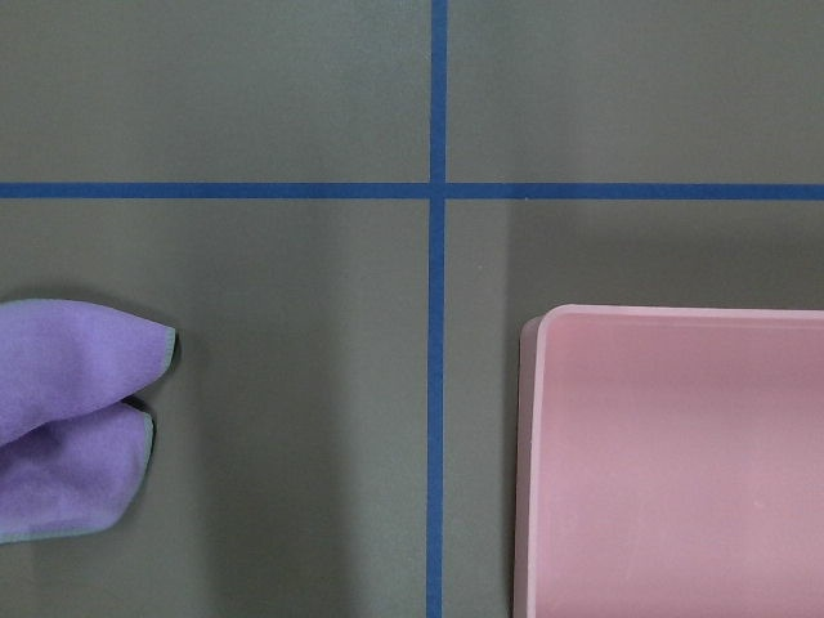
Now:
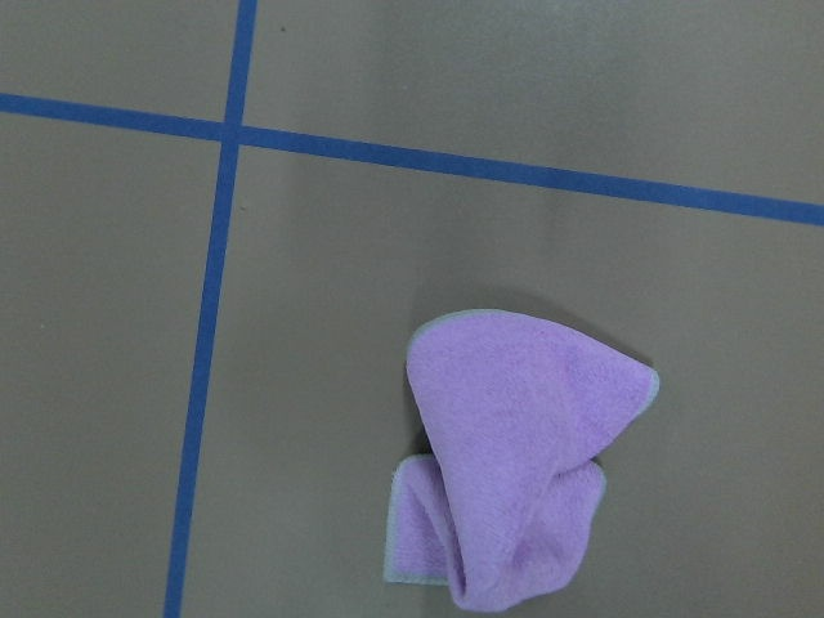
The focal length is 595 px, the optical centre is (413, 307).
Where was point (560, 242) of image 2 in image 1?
[92, 239]
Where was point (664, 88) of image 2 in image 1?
[150, 110]
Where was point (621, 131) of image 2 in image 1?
[123, 147]
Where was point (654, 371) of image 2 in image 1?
[172, 329]
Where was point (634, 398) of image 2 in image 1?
[149, 352]
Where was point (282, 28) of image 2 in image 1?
out of view
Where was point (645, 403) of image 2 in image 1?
[164, 355]
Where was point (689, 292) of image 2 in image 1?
[197, 264]
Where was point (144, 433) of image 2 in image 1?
out of view
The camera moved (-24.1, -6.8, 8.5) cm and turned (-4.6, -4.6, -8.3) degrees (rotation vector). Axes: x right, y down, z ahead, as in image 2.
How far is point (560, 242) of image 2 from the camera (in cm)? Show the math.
In image 1: (92, 239)
Lens distortion: small
Corrected for the turn = (92, 239) rotated by (4.6, 4.6, 8.3) degrees = (163, 152)
Shift in x = 163 - 560 = -397 px
Pixels from centre = 163 - 413 = -250 px
Depth = (focal length × move right - pixels from centre × move ahead) / shift = (595 × (-24.1) - (-250) × 8.5) / (-397) = (-14339.5 - (-2125)) / (-397) = -12214.5 / (-397) = 30.8 cm
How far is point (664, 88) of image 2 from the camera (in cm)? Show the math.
In image 1: (150, 110)
Lens distortion: small
Corrected for the turn = (150, 110) rotated by (4.6, 4.6, 8.3) degrees = (232, 29)
Shift in x = 232 - 664 = -432 px
Pixels from centre = 232 - 413 = -181 px
Depth = (focal length × move right - pixels from centre × move ahead) / shift = (595 × (-24.1) - (-181) × 8.5) / (-432) = (-14339.5 - (-1538.5)) / (-432) = -12801 / (-432) = 29.6 cm
